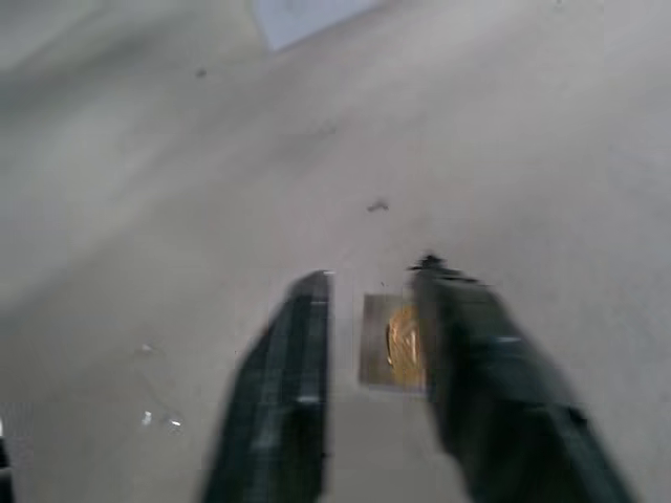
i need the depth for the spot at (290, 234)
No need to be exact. Roughly 16 cm from the viewpoint.
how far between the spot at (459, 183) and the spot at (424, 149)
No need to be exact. About 2 cm apart.
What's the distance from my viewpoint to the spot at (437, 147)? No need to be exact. The depth is 17 cm.
